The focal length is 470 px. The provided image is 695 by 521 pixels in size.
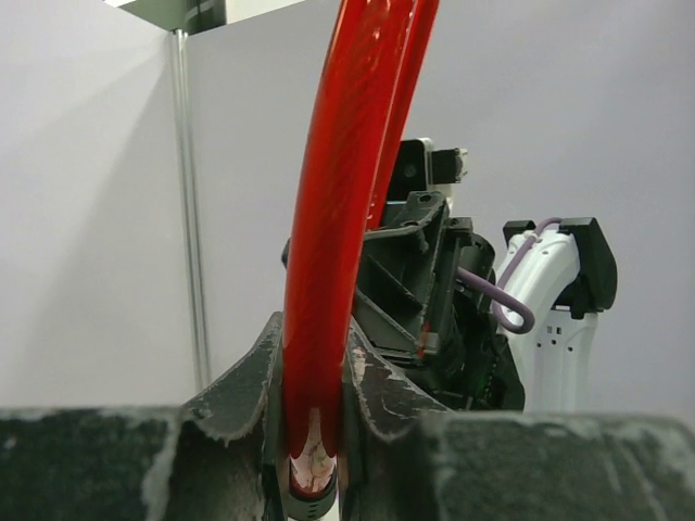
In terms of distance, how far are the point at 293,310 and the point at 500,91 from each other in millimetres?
859

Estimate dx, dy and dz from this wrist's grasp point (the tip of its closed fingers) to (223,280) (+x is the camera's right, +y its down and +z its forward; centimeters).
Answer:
(-28.2, 2.8, 93.7)

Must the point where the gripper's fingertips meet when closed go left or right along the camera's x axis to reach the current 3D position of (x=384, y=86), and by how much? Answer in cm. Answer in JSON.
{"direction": "right", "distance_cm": 1.7}

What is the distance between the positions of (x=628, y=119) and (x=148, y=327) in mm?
972

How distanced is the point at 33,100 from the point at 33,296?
335 mm

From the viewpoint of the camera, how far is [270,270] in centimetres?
103.2

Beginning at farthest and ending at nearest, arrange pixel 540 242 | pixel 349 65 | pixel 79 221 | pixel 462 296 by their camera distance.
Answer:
pixel 79 221, pixel 540 242, pixel 462 296, pixel 349 65

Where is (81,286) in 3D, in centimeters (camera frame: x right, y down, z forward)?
(-49.3, 4.7, 84.0)

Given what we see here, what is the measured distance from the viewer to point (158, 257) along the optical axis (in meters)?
1.016

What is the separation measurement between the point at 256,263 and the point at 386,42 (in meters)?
0.992

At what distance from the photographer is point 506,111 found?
0.841 m

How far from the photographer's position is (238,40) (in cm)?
101.9

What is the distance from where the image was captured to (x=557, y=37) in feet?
2.636

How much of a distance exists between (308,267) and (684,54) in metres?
0.892

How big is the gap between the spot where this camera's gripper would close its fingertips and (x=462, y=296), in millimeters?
218

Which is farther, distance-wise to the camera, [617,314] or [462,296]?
[617,314]

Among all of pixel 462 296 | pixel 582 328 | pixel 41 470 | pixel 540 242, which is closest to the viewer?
pixel 41 470

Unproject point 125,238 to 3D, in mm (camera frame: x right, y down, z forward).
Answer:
(-458, -46, 938)

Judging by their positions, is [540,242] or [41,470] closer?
[41,470]

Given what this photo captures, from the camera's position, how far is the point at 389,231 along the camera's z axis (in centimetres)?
24.1

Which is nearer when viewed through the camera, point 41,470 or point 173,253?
point 41,470

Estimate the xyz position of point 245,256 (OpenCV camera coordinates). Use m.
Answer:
(-0.232, -0.008, 1.056)

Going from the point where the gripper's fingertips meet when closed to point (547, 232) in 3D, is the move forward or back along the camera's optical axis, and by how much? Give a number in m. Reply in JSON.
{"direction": "forward", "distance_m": 0.351}

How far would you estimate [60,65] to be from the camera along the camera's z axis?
2.673ft

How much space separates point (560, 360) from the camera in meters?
0.531

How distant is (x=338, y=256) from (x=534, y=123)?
2.755 feet

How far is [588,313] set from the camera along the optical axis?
52.7cm
